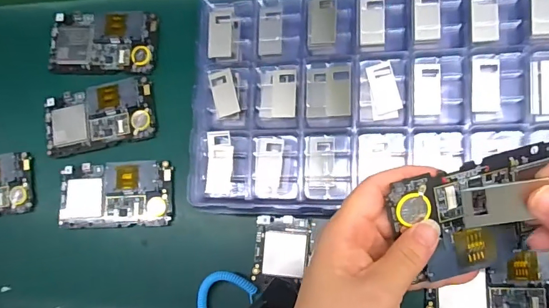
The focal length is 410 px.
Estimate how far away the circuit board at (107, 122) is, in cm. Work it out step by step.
Opposite edges: (45, 127), (154, 103)
True size ~ 11.9 cm
Apparent size = sqrt((154 - 45)**2 + (127 - 103)**2) = 112 px
Depth = focal length * true size / apparent size = 410 * 11.9 / 112 = 43.6 cm
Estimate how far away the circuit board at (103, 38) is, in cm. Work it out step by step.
Opposite edges: (49, 43), (157, 42)
True size ~ 11.7 cm
Apparent size = sqrt((157 - 49)**2 + (43 - 42)**2) = 108 px
Depth = focal length * true size / apparent size = 410 * 11.7 / 108 = 44.4 cm
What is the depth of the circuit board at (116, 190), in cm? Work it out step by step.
Opposite edges: (60, 196), (173, 193)
True size ~ 11.6 cm
Apparent size = sqrt((173 - 60)**2 + (196 - 193)**2) = 113 px
Depth = focal length * true size / apparent size = 410 * 11.6 / 113 = 42.1 cm
